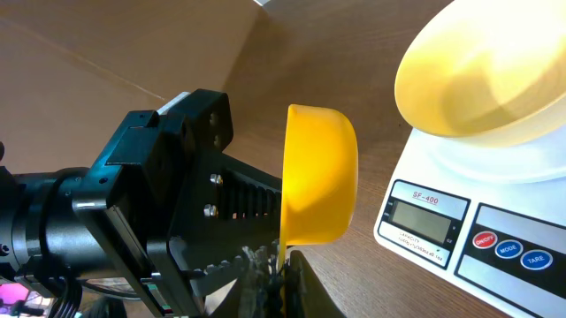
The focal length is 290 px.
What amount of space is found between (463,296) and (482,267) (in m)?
0.032

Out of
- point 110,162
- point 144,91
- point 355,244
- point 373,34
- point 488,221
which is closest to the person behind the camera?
point 110,162

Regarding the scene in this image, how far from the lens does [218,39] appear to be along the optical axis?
2.853ft

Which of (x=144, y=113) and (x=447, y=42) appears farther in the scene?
(x=447, y=42)

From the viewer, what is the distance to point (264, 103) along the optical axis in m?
0.616

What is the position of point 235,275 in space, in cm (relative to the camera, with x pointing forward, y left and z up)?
(14.1, 2.2, -5.7)

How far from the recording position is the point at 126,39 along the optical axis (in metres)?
0.766

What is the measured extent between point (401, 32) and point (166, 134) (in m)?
0.356

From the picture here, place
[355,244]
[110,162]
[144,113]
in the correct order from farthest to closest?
[355,244] > [144,113] > [110,162]

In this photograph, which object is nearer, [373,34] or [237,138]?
[373,34]

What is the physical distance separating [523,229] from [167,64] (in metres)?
0.858

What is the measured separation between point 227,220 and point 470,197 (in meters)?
0.184

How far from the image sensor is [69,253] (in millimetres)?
125

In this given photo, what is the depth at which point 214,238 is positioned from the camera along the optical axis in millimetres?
121

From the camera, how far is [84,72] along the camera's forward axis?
0.740 meters

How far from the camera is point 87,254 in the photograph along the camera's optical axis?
12.5 centimetres

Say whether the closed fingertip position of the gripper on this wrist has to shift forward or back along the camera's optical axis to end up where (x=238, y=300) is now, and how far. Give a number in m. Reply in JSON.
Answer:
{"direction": "back", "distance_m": 0.034}

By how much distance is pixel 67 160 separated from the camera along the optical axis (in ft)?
2.478

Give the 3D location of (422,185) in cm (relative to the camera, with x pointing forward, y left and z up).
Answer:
(24.5, -12.1, -2.3)

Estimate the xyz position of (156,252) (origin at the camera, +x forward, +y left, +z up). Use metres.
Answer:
(0.115, 0.050, -0.038)

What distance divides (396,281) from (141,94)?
79.6 centimetres

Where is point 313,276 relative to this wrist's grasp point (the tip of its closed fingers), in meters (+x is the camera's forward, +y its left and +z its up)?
(-0.022, -0.009, 0.005)

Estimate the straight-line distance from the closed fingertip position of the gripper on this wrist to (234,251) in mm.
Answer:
42

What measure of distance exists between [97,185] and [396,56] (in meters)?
0.365

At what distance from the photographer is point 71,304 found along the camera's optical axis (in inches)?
5.26

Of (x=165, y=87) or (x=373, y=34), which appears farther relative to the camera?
(x=165, y=87)

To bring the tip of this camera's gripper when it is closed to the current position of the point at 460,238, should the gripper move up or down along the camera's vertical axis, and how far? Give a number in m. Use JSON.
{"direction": "down", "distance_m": 0.024}
